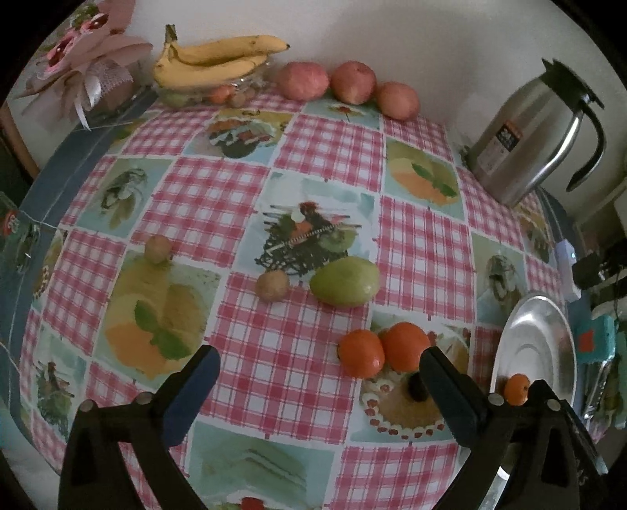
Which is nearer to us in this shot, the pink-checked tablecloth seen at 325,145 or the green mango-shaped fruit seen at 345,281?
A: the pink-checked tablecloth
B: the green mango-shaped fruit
B
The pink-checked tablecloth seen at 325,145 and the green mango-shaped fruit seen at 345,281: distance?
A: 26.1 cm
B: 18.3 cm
B
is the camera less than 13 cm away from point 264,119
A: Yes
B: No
B
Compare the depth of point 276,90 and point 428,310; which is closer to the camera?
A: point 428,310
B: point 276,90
A
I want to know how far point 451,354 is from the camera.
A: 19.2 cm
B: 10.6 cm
A
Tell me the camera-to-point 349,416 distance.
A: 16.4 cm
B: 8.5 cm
A
